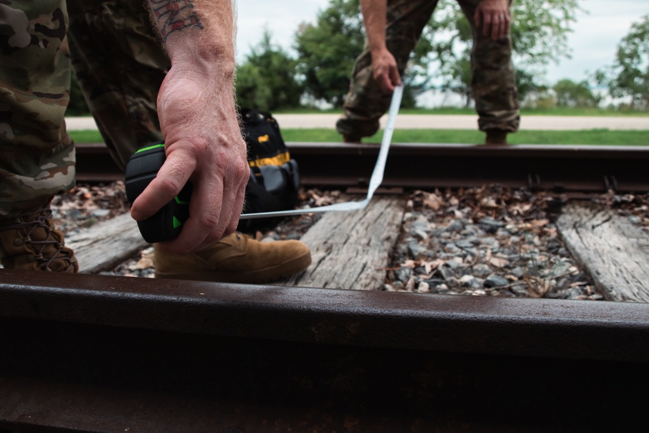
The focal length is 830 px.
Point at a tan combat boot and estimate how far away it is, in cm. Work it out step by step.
Pixel: (235, 261)
Opposite edges: (155, 266), (309, 257)
Span in the image = √((309 − 155)² + (266 − 257)²) = 154 px
Physical span ≈ 32.7 cm
Distance = focal length × physical span ÷ span in the image = 830 × 32.7 ÷ 154 = 176.2 cm
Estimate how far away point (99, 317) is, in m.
1.288
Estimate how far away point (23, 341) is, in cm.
135.8
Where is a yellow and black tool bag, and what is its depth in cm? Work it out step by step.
Pixel: (267, 169)
Opposite edges: (263, 111), (272, 225)
Span in the image = √((272 − 263)² + (225 − 111)²) = 114 px
Physical span ≈ 32.5 cm
Distance = focal length × physical span ÷ span in the image = 830 × 32.5 ÷ 114 = 236.6 cm
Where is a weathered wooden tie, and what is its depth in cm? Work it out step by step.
Pixel: (353, 246)
Opposite edges: (287, 285), (404, 204)
Span in the image = √((404 − 287)² + (285 − 204)²) = 142 px
Physical span ≈ 35.0 cm
Distance = focal length × physical span ÷ span in the image = 830 × 35.0 ÷ 142 = 204.6 cm
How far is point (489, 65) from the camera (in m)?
2.965
